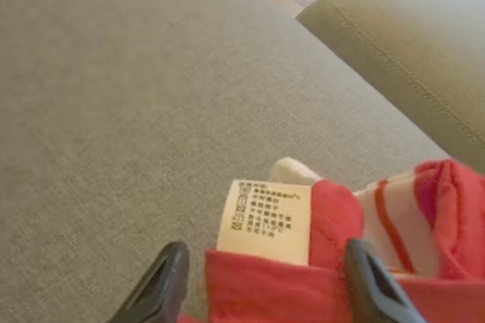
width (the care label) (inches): 1.0
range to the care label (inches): 4.5
